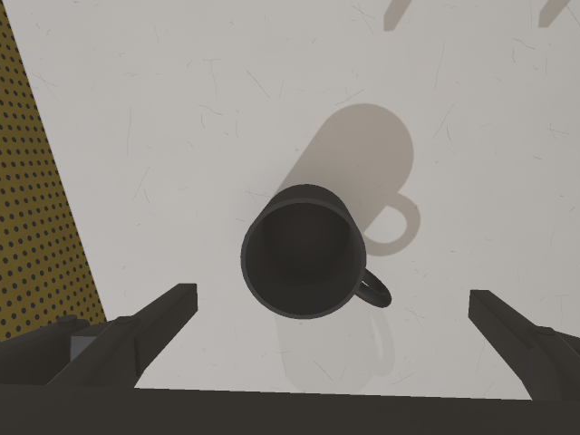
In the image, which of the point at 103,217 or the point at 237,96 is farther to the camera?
the point at 103,217

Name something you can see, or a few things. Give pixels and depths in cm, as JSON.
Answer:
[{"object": "mug", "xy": [307, 256], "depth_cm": 33.9}]

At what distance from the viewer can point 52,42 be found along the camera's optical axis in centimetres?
32.5

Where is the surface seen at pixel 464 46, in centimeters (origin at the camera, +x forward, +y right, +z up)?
(30.5, 14.0, 13.6)

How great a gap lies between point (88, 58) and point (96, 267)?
6.74 inches

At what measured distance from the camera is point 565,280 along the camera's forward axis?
1.095 feet

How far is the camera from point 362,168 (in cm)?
32.7

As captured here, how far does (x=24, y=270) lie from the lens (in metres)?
0.71

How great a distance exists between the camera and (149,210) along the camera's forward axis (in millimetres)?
344

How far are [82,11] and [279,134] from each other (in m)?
0.18

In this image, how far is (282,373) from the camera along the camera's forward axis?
0.36m

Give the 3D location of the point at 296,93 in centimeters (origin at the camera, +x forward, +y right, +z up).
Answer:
(32.0, 0.6, 10.0)

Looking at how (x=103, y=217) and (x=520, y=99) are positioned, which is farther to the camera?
(x=103, y=217)

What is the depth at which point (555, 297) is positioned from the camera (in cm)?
33.7

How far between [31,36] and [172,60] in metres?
0.11

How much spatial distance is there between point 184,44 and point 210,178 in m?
0.11

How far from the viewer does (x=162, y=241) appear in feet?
1.14
